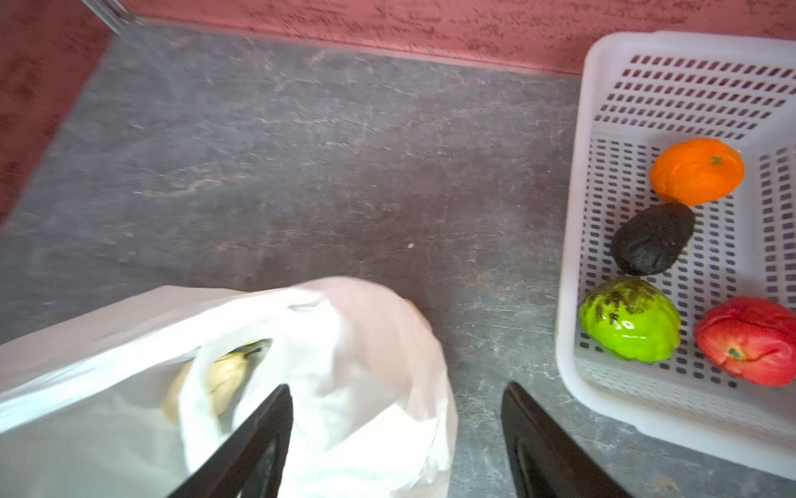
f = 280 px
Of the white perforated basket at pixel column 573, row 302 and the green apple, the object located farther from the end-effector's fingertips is the green apple.
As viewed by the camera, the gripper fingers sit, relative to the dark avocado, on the left.
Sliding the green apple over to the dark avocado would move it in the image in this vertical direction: up.
